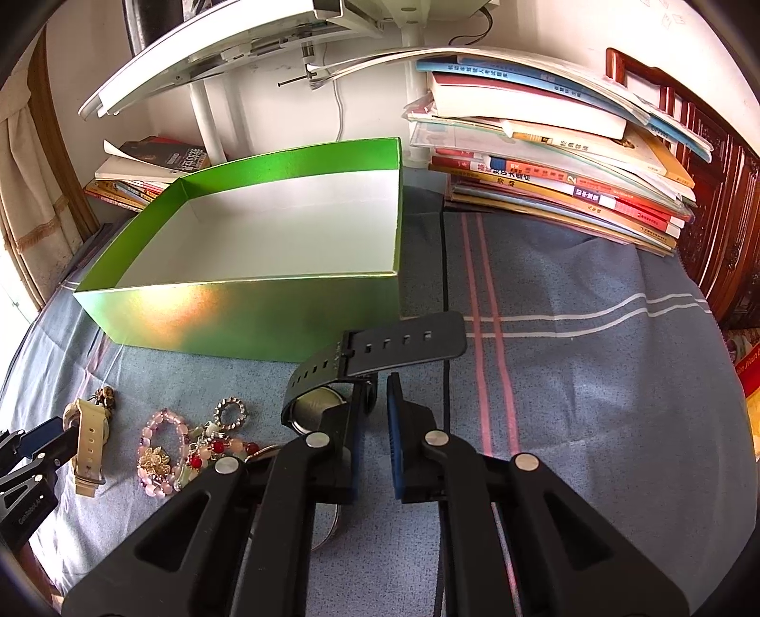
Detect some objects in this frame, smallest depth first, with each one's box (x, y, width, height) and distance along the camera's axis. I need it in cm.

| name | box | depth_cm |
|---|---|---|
| pink bead bracelet | [137, 409, 53, 88] | 11.9 |
| book | [429, 73, 197, 66] | 16.7 |
| book | [411, 121, 282, 100] | 21.0 |
| book | [451, 186, 220, 71] | 23.8 |
| green box | [75, 138, 327, 224] | 25.4 |
| book | [104, 136, 106, 37] | 37.5 |

